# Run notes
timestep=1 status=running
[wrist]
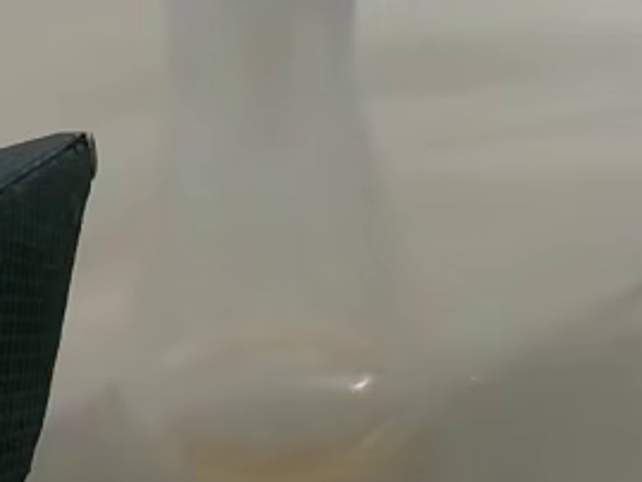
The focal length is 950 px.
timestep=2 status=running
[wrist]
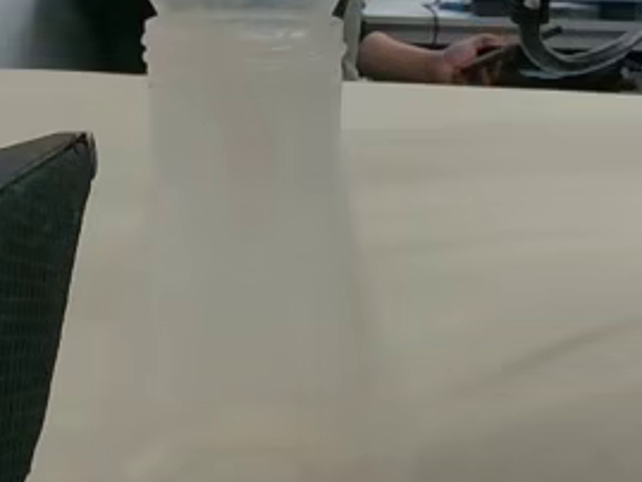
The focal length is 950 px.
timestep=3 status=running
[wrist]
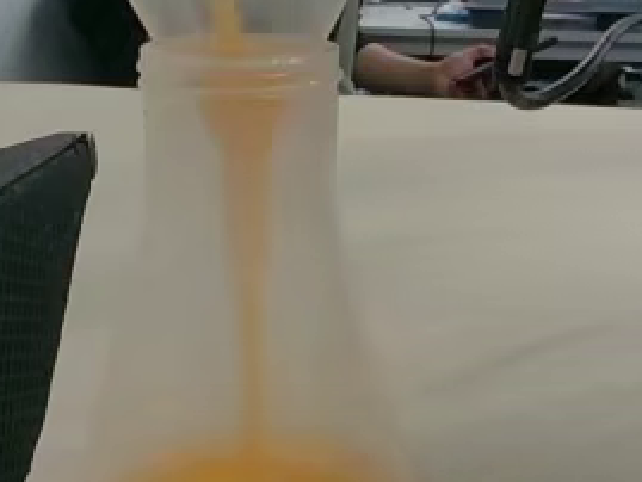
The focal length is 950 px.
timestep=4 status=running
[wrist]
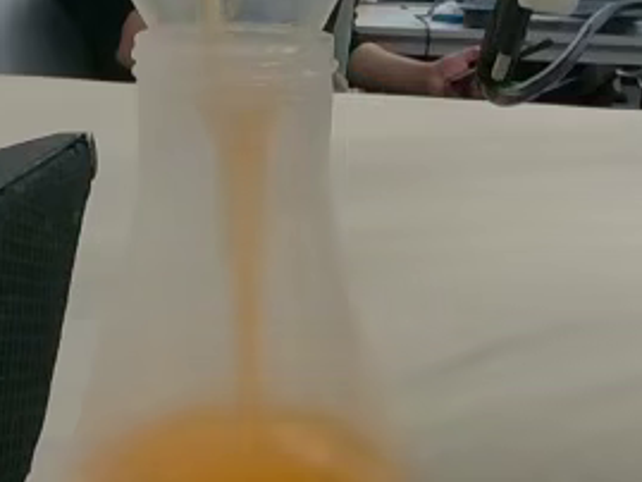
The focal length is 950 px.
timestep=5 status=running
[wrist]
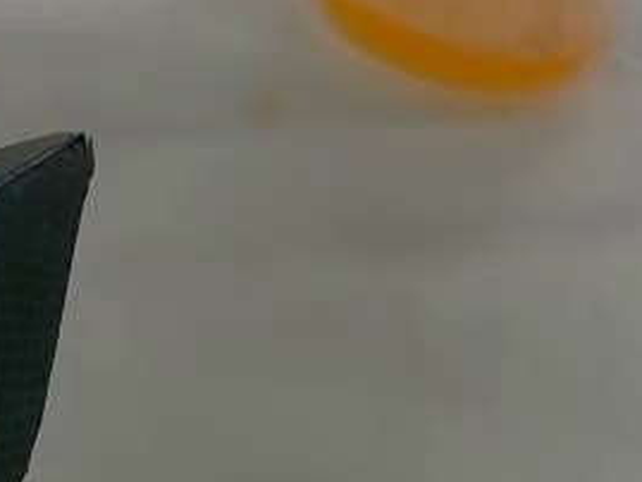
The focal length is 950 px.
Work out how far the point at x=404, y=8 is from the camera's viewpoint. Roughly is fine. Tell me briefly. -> 24 cm or so.
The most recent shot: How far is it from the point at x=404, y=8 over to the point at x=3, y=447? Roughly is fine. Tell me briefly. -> Around 18 cm.
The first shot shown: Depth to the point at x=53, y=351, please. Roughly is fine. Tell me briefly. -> About 9 cm.
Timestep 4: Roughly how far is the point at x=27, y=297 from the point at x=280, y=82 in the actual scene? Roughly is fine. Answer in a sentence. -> I'd say 13 cm.
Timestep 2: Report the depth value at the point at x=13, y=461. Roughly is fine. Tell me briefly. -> Looks like 8 cm.
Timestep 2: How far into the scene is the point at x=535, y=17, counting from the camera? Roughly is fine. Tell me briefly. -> Looks like 27 cm.
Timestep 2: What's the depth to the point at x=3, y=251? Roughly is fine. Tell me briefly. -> About 8 cm from the camera.
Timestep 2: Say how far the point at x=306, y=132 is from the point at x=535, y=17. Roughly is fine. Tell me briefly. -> ~11 cm
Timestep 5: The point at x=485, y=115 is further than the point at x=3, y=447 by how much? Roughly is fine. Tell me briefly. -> Something like 15 cm.
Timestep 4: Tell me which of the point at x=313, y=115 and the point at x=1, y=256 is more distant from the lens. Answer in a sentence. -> The point at x=313, y=115 is further away.
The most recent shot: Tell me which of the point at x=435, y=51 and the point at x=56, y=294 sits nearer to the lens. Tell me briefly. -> the point at x=56, y=294
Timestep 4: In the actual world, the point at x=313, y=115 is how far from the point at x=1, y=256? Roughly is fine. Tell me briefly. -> Approximately 14 cm.
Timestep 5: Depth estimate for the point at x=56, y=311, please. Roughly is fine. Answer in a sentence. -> The camera is 9 cm from the point at x=56, y=311.
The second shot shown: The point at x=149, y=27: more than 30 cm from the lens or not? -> No.
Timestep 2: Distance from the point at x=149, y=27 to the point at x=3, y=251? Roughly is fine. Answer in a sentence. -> I'd say 13 cm.
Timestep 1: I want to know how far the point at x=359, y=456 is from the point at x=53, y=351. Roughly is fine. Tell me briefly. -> Around 16 cm.
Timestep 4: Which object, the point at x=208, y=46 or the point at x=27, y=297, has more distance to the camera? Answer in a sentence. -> My answer is the point at x=208, y=46.
